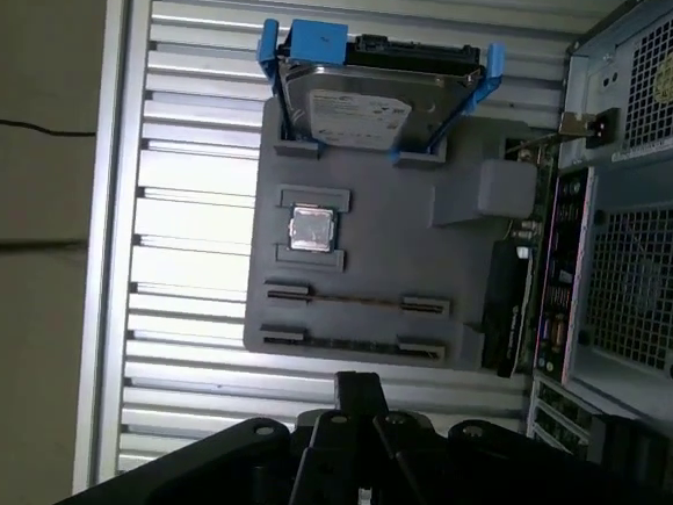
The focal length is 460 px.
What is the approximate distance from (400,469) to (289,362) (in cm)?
29.7

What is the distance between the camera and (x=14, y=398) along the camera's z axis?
1.130 m

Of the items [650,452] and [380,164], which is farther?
[380,164]

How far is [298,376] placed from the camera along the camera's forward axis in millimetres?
379

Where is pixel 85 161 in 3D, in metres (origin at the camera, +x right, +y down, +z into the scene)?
(-0.623, -0.224, 1.117)

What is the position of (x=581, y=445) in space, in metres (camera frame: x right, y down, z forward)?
(0.162, 0.127, 0.301)

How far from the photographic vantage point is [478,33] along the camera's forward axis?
37.6 cm

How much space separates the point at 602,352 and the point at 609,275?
49 millimetres

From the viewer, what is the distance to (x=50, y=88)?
112.2 centimetres

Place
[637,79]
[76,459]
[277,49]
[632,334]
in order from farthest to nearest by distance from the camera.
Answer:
[76,459] → [637,79] → [632,334] → [277,49]

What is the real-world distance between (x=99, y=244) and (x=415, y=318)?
0.865 ft

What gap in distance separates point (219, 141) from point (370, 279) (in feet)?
0.543

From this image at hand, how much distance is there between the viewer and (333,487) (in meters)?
0.082

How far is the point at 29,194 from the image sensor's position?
1118mm

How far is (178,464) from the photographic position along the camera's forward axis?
0.305 ft

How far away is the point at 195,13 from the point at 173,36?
0.085ft

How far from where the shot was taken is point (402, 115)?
0.275 meters

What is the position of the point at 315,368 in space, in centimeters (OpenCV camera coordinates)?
(-1.8, 9.7, 37.9)

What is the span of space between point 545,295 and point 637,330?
0.104 metres

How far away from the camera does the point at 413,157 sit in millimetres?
334

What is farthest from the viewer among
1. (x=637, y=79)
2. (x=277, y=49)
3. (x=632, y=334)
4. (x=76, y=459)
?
(x=76, y=459)

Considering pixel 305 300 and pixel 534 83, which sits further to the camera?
pixel 534 83

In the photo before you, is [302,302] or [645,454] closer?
[645,454]
